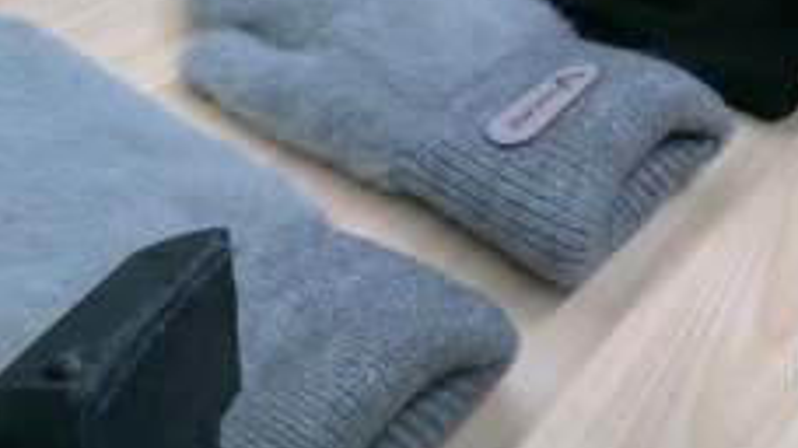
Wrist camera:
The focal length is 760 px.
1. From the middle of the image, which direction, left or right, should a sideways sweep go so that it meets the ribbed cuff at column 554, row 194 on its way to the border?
right
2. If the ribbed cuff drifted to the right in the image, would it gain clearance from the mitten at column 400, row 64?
yes
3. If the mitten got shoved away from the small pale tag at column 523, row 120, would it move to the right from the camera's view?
no
